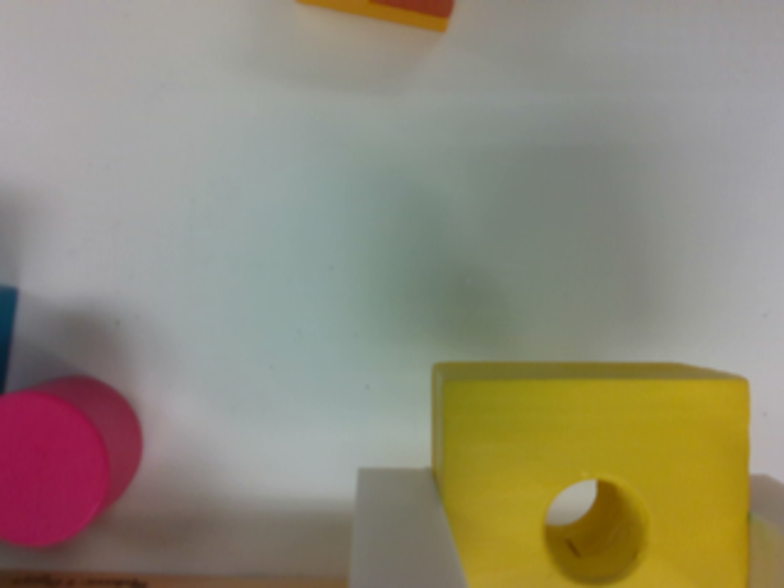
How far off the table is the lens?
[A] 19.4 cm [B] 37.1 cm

A

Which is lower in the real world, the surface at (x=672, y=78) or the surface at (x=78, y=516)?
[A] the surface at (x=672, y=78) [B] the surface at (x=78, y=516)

A

